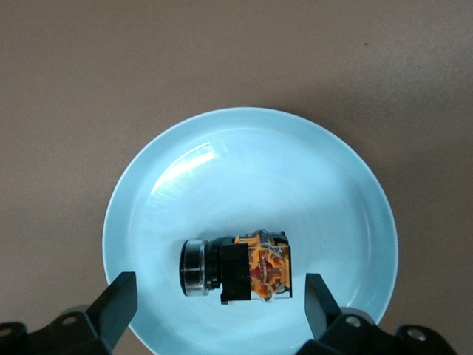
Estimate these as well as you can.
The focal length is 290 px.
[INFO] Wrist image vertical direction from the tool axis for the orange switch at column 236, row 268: Up.
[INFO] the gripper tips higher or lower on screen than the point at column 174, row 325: Higher.
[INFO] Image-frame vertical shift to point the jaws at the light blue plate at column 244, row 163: Up.
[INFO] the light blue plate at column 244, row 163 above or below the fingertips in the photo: Above.
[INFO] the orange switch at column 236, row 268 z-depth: 6.6in.
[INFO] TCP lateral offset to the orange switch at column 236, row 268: Right 0.4in.
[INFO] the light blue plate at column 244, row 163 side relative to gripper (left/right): Right.
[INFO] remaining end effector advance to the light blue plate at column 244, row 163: 0.9in.
